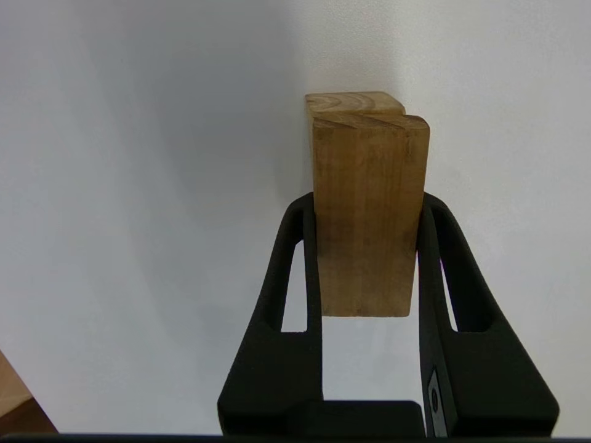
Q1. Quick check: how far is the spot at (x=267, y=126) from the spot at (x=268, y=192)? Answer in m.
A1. About 0.029 meters.

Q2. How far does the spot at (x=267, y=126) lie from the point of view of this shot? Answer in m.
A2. About 0.167 meters.

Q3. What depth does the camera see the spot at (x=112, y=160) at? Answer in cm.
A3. About 16.9 centimeters.

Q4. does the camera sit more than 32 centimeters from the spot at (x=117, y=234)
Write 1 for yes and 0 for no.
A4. 0

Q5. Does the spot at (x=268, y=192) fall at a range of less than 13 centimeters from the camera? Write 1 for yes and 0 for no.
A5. 0

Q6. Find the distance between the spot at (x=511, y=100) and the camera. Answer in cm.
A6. About 17.2 centimeters.

